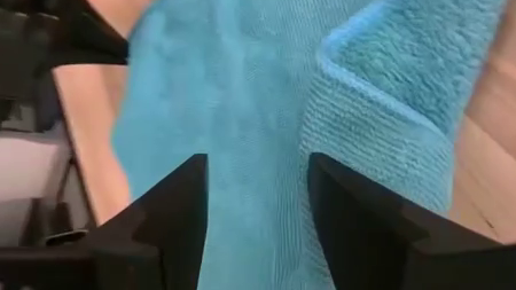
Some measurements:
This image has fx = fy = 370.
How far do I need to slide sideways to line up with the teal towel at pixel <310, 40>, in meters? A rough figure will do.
0.03 meters right
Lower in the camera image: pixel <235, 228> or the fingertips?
pixel <235, 228>
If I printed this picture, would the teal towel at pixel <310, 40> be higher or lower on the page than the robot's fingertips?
higher
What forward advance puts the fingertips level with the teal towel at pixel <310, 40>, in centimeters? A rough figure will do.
around 8 centimeters
